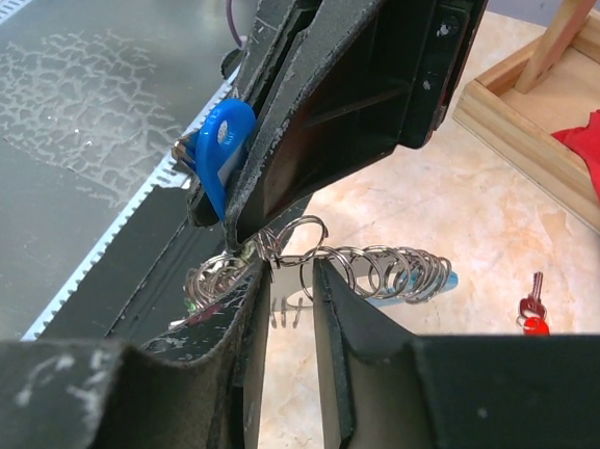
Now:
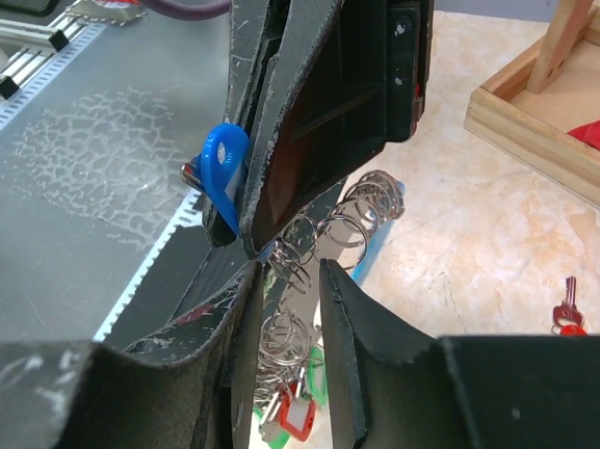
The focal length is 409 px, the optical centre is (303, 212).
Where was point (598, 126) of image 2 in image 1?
[578, 132]
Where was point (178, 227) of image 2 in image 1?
[155, 186]
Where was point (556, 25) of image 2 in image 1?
[554, 28]
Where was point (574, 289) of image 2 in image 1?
[540, 284]
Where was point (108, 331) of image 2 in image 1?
[74, 288]
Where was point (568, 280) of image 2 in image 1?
[535, 275]
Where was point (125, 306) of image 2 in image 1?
[93, 264]
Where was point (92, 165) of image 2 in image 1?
[62, 111]
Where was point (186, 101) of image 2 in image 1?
[171, 54]
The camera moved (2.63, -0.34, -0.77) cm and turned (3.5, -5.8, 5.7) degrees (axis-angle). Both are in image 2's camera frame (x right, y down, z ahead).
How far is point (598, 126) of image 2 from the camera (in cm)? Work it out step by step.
Match in image 1: (578, 132)
Lens distortion: small
Corrected for the turn = (578, 132) rotated by (-3.5, 5.8, -5.7) degrees = (630, 122)
Shift in x = 630 − 598 = 32 px
Pixels from centre = 630 − 303 = 327 px
Depth = (focal length × move right − pixels from centre × move ahead) / shift = (409 × 2.63 − 327 × (-0.77)) / 32 = (1075.67 − (-251.79)) / 32 = 1327.46 / 32 = 41.5 cm
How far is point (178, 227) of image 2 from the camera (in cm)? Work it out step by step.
Match in image 1: (155, 186)
Lens distortion: small
Corrected for the turn = (155, 186) rotated by (-3.5, 5.8, -5.7) degrees = (200, 224)
Shift in x = 200 − 178 = 22 px
Pixels from centre = 200 − 303 = -103 px
Depth = (focal length × move right − pixels from centre × move ahead) / shift = (409 × 2.63 − (-103) × (-0.77)) / 22 = (1075.67 − 79.31) / 22 = 996.36 / 22 = 45.3 cm
